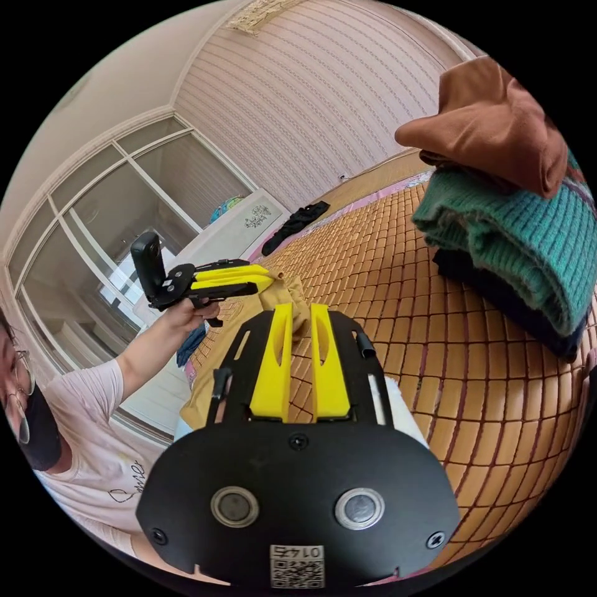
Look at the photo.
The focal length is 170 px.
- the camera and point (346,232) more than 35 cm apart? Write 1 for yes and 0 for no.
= 1
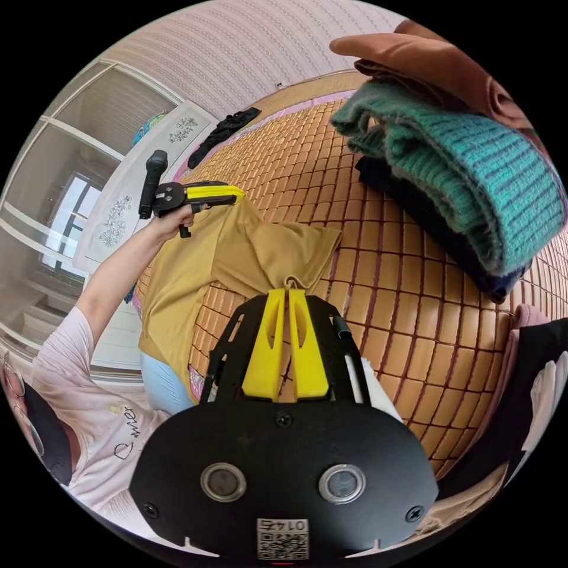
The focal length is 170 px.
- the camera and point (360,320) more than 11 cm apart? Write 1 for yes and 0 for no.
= 1
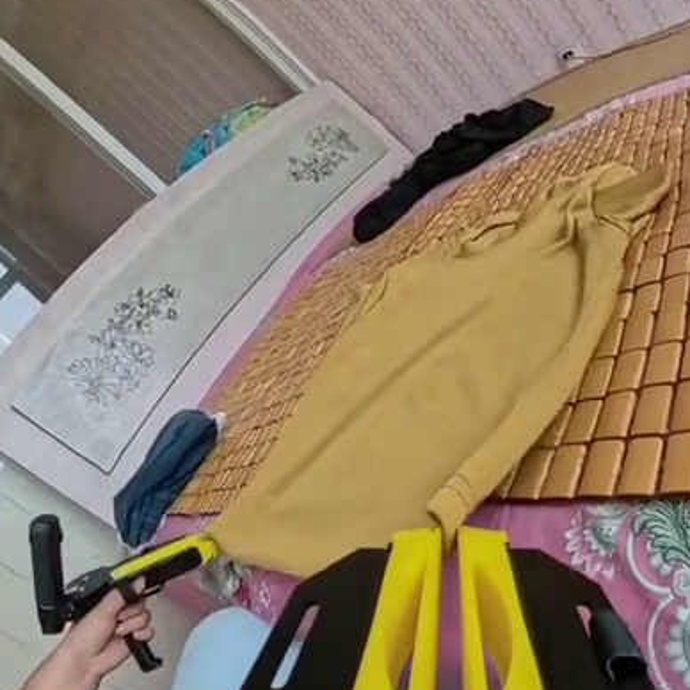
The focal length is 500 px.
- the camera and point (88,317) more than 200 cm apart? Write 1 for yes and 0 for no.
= 0
